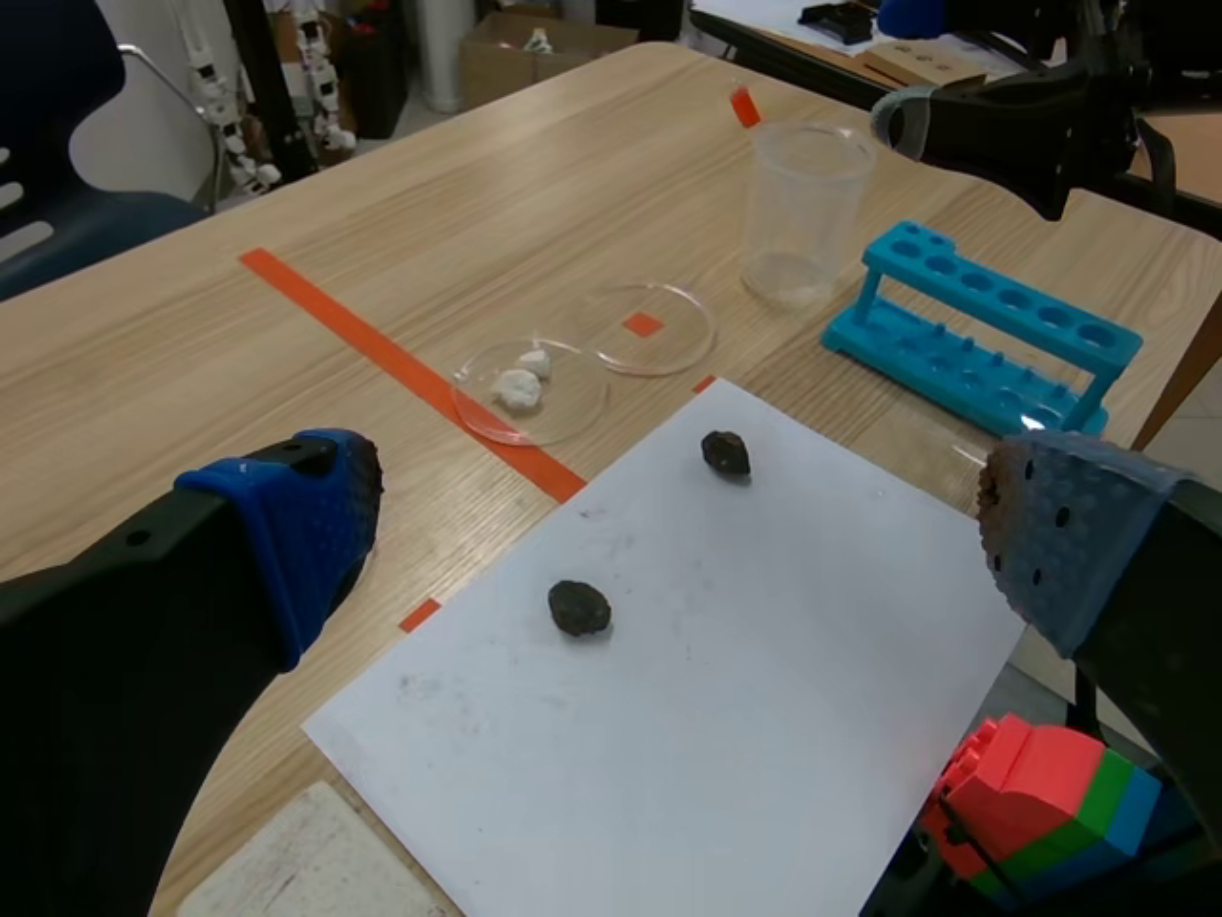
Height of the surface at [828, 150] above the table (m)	0.094
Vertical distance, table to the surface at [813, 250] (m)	0.046
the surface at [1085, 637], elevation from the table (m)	0.225
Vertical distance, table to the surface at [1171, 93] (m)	0.194
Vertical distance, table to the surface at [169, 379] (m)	0.000
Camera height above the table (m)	0.307
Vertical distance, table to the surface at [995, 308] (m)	0.075
